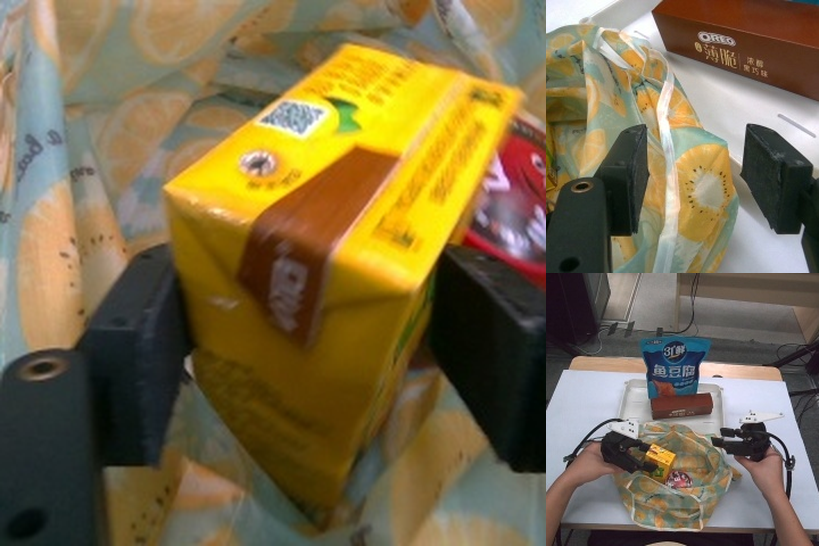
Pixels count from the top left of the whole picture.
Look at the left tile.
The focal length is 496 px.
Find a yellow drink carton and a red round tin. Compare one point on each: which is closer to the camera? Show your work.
Yellow drink carton: at (326, 228), depth ≈ 6.8 cm
Red round tin: at (542, 194), depth ≈ 14.6 cm
Compare the depths: 6.8 < 14.6
Closer: yellow drink carton
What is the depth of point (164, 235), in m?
0.190
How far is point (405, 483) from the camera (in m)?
0.115
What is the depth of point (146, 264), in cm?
8.7
